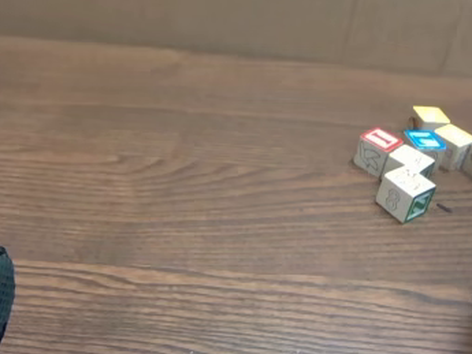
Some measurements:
How wide do my fingers need to spread to hold the pale whitish block at (407, 190)?
A) 2.4 cm
B) 0.8 cm
C) 4.3 cm
D) 1.4 cm
C) 4.3 cm

